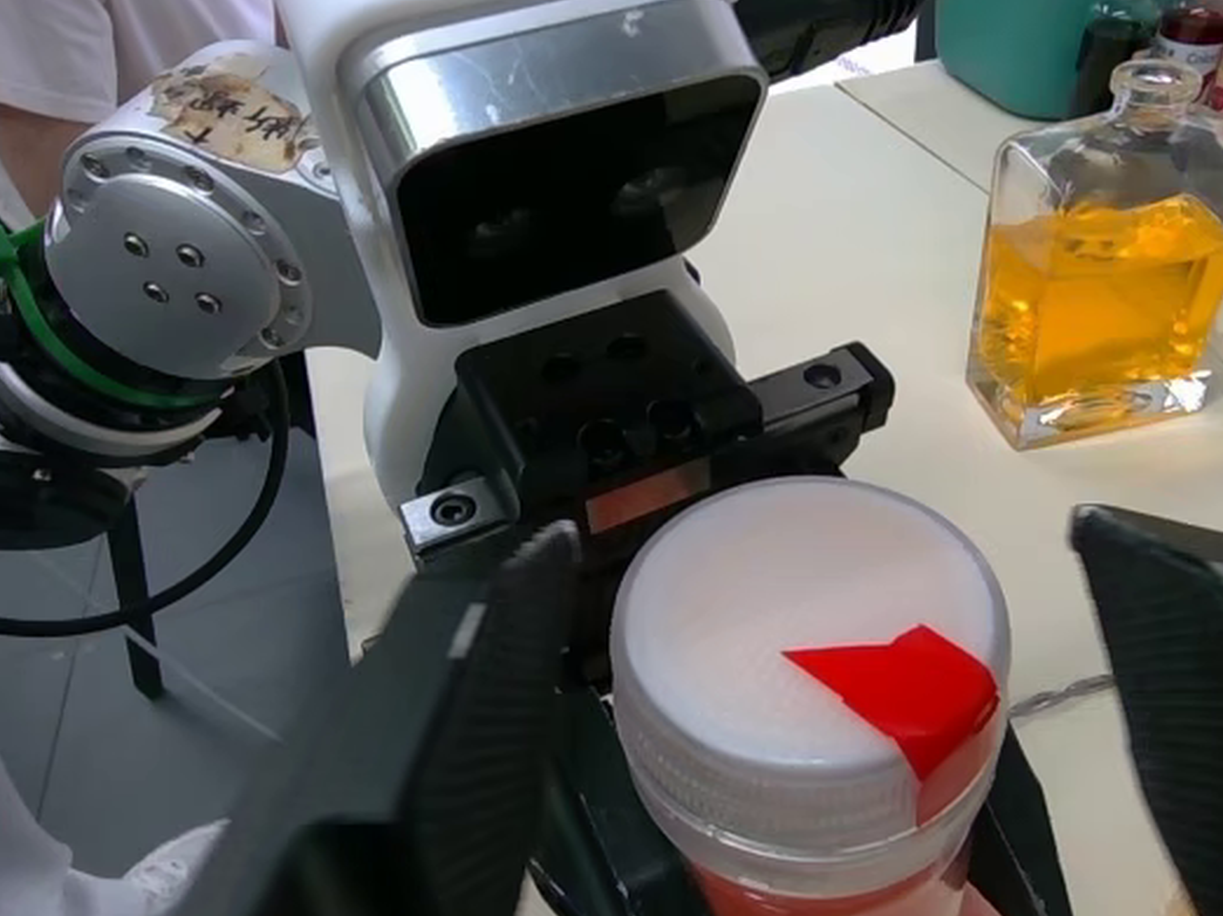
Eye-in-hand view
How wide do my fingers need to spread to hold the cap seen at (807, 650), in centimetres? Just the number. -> 3.4
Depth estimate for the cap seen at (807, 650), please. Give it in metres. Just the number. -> 0.082
